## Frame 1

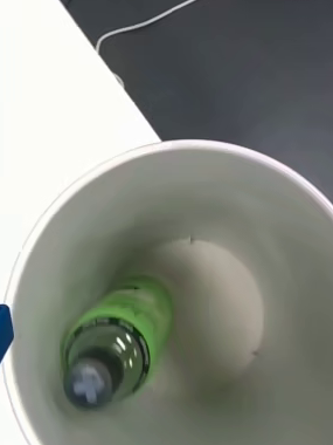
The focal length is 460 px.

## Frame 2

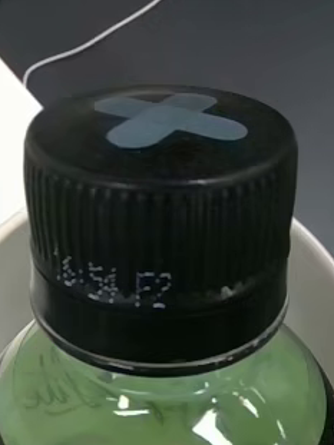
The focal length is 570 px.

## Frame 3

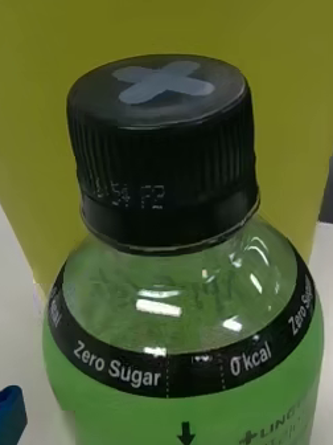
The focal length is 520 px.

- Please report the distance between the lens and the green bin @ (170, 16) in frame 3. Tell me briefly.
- It's roughly 153mm from the lens.
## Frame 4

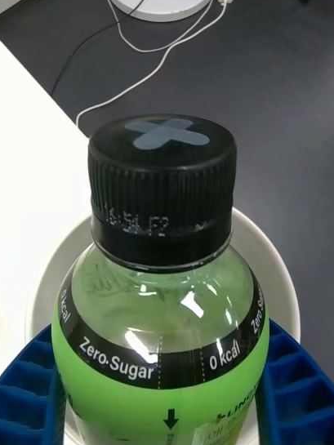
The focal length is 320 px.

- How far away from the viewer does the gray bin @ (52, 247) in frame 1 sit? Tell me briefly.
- It's about 291mm away.
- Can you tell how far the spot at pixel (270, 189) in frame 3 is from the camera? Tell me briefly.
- Depth: 210mm.
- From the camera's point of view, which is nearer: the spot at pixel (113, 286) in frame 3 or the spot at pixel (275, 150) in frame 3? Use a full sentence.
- The spot at pixel (113, 286) in frame 3 is closer to the camera.
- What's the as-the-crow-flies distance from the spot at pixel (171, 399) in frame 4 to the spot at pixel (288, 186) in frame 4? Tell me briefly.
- approx 1296mm
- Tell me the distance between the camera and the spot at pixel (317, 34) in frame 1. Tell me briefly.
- 1330mm.
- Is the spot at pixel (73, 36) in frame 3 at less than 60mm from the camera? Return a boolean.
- false
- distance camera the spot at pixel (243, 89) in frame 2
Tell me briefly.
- The spot at pixel (243, 89) in frame 2 sits about 1385mm away.
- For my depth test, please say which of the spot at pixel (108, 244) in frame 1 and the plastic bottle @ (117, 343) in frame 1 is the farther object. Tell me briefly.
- My answer is the spot at pixel (108, 244) in frame 1.
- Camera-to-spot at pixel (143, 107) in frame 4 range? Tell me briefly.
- Roughly 1358mm from the viewpoint.
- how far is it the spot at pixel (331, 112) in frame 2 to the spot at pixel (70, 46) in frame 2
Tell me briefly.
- Approximately 656mm.
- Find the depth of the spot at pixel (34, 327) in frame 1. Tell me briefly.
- The depth is 289mm.
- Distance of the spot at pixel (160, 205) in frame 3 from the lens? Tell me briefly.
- 81mm or so.
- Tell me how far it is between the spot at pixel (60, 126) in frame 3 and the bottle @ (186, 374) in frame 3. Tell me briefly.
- Roughly 118mm.
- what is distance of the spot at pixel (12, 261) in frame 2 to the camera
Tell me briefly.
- The depth is 293mm.
